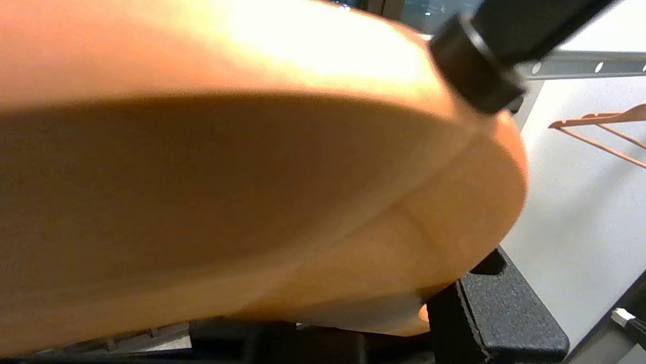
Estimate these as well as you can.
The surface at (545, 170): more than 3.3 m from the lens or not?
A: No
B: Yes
A
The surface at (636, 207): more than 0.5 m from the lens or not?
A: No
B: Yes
B
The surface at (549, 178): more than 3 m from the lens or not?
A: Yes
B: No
B
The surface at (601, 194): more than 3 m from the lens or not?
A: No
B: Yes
A
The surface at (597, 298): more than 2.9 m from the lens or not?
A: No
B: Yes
A
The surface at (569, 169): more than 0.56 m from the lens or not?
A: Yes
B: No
A
